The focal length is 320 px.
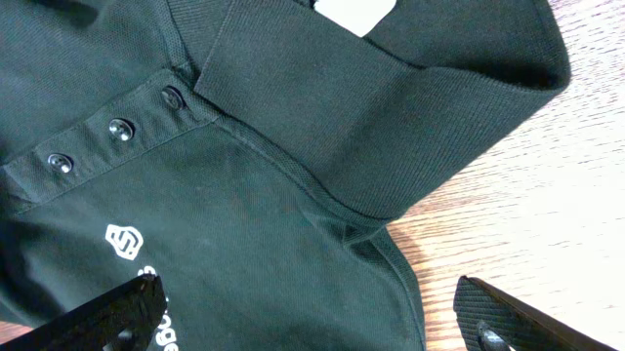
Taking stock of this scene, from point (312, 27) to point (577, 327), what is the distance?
189 millimetres

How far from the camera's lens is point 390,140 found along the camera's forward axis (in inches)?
5.25

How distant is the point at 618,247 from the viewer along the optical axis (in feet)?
0.456

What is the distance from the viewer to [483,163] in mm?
139

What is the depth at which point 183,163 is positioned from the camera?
6.29 inches

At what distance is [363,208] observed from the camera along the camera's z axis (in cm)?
14.7

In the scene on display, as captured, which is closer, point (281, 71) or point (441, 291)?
point (281, 71)

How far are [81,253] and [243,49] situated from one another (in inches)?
6.25

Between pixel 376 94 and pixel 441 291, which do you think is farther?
pixel 441 291

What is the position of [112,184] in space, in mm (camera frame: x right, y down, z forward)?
(-105, 6, 169)

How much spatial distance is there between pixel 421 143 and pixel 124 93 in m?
0.141

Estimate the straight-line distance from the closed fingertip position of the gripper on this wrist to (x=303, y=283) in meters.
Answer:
0.076

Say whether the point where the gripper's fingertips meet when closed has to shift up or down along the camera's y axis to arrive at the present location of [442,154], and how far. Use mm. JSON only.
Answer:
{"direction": "up", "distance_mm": 43}

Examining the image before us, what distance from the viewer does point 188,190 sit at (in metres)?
0.162

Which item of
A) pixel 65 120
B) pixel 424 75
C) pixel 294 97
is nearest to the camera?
pixel 424 75

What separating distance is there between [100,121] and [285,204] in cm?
10.2

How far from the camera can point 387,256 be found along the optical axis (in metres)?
0.155

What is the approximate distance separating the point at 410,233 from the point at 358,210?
30 mm

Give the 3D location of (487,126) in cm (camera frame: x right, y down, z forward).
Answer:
(6.7, -1.8, 11.8)

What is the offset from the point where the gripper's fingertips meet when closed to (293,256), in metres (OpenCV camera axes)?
(-0.008, 0.008, 0.070)

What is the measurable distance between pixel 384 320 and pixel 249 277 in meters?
0.076

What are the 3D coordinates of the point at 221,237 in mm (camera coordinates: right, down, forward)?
(-47, 34, 169)

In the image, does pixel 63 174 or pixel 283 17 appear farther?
pixel 63 174

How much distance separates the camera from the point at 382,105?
0.134 m

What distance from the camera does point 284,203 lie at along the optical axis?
6.26 inches

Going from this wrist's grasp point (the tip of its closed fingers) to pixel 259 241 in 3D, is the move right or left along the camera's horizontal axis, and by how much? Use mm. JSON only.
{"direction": "left", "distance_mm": 26}

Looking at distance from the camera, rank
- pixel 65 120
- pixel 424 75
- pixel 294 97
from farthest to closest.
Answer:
pixel 65 120, pixel 294 97, pixel 424 75
